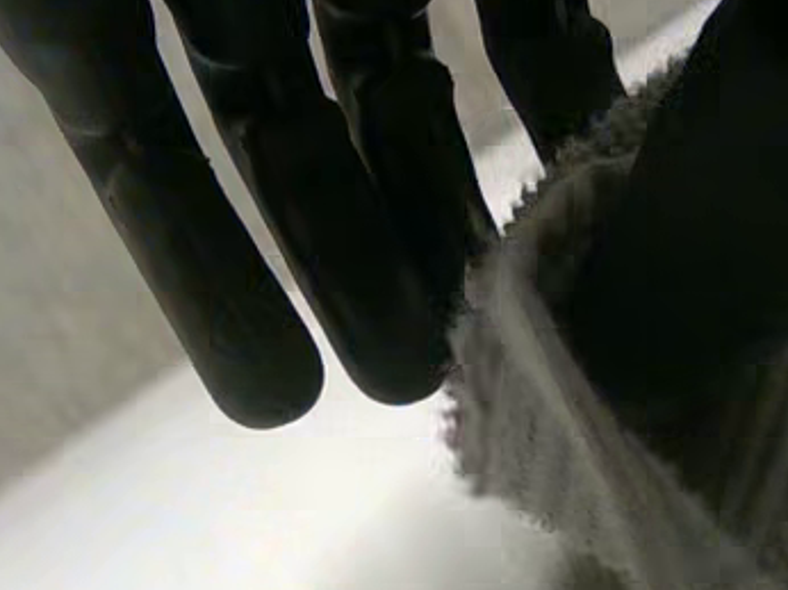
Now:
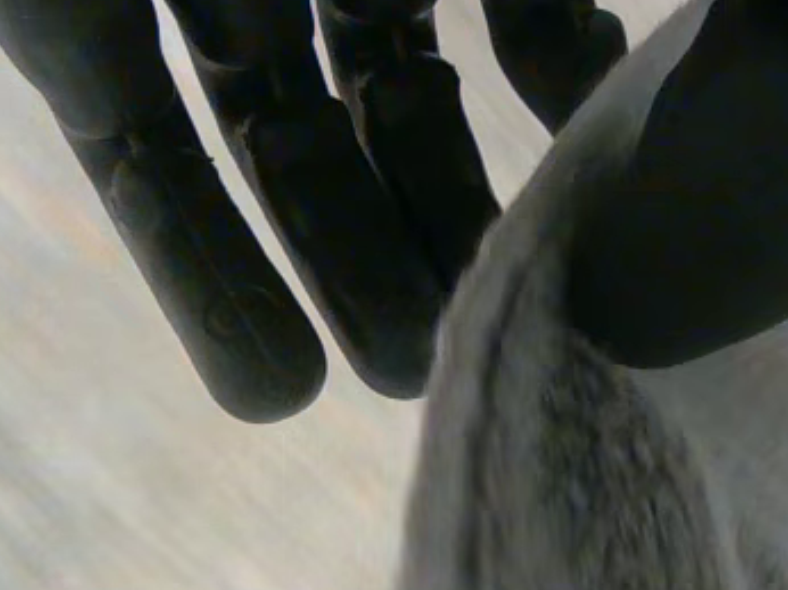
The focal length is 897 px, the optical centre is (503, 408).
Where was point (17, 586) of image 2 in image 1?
out of view
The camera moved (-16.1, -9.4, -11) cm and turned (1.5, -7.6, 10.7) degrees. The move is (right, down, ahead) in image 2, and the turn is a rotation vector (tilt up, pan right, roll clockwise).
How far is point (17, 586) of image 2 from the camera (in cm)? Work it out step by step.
Same point in image 1: out of view, so can't triangulate
Depth ≈ 67.8 cm
